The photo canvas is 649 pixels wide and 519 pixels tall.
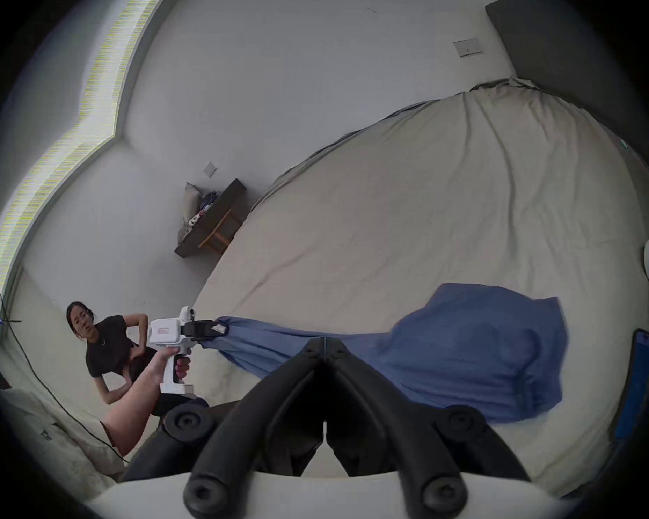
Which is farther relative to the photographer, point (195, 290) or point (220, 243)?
point (195, 290)

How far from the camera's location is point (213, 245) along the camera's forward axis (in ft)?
5.08

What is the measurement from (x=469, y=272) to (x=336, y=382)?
27.9cm

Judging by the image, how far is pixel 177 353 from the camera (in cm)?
37.6

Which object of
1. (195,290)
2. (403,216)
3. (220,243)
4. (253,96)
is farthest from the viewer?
(195,290)

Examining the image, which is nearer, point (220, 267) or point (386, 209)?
point (386, 209)

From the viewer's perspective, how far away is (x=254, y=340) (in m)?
0.39

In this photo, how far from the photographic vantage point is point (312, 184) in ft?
2.91

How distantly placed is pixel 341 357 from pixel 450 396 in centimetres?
20.6

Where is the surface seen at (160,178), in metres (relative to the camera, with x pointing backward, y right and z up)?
(-1.690, -1.926, 0.945)

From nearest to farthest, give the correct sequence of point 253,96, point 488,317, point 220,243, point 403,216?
point 488,317 → point 403,216 → point 253,96 → point 220,243

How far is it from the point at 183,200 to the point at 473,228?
2.56m

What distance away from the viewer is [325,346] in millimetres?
96

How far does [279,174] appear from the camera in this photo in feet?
4.94

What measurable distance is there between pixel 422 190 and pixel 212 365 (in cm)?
75.6

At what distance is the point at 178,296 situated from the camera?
70.27 inches

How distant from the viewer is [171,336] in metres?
0.37

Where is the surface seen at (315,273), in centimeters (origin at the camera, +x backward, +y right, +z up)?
(-47.1, -2.0, -3.4)

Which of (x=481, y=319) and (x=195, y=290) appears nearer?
(x=481, y=319)

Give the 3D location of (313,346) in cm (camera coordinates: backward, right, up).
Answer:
(-9.7, -0.5, -4.5)

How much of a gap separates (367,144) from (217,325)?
94.4 cm

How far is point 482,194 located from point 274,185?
135.9 cm

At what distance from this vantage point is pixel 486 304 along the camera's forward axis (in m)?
0.21
